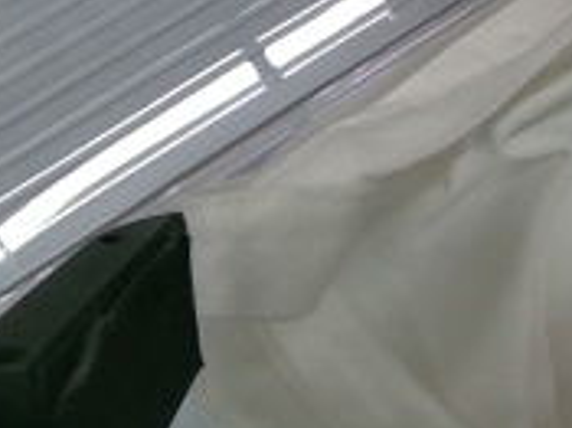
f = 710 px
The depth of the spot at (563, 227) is 22 centimetres.
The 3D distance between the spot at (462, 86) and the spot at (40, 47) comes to 13 centimetres.
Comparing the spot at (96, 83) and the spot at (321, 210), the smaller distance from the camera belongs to the spot at (321, 210).
